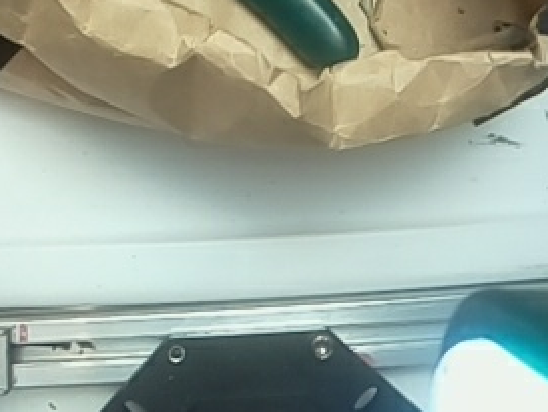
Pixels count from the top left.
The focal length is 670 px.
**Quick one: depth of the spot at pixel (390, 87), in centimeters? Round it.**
20 cm

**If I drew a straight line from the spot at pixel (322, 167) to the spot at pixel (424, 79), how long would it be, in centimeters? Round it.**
11 cm

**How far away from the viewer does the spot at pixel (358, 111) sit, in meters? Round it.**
0.20 m

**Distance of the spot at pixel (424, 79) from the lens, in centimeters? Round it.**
20 cm

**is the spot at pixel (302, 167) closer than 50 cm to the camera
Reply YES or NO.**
YES

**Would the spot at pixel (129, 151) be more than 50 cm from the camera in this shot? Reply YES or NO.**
NO

